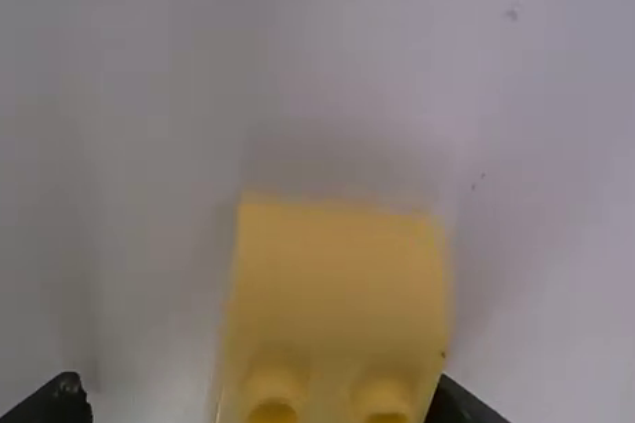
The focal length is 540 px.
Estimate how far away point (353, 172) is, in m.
0.086
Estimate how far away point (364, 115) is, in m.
0.083
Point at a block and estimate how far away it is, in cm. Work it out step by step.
Position in the image: (335, 335)
Edge pixels: (219, 350), (437, 382)
Apparent span = √((437 - 219)² + (382 - 350)²) = 220 px
Actual span ≈ 3.0 cm
Depth = focal length × actual span / apparent span = 540 × 3.0 / 220 = 7.4 cm
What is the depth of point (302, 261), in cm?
7.3
